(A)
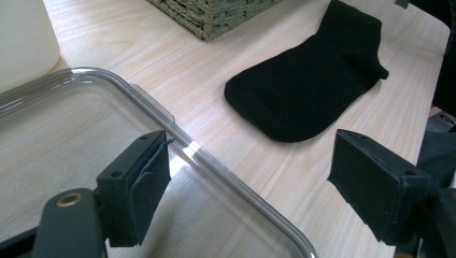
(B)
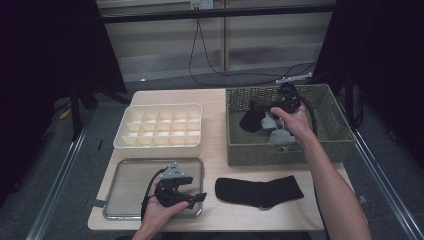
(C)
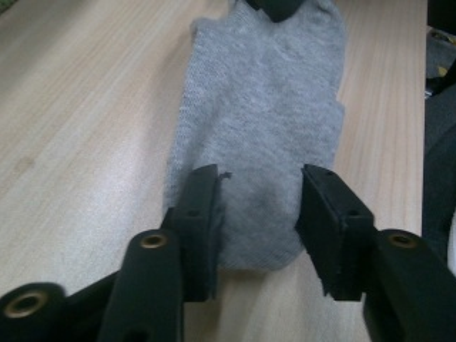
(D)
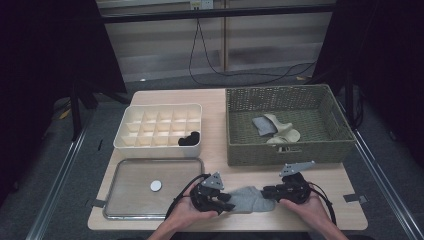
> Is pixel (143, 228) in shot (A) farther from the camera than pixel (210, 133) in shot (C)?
No
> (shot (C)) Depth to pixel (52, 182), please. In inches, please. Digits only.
4.2
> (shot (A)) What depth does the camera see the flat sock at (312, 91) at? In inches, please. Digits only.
7.9
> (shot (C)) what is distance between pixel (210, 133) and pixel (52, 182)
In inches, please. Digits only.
2.2
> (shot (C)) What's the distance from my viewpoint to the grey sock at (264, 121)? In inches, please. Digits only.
4.7
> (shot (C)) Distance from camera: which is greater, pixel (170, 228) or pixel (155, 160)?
pixel (155, 160)
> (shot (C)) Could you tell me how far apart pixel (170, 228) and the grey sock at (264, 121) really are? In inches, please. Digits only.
2.5
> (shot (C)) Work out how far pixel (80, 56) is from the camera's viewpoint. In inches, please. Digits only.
5.2
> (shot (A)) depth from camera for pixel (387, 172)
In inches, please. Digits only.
2.7
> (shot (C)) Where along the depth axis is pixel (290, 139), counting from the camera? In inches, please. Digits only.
4.6
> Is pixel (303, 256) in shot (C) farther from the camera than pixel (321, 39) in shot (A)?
No
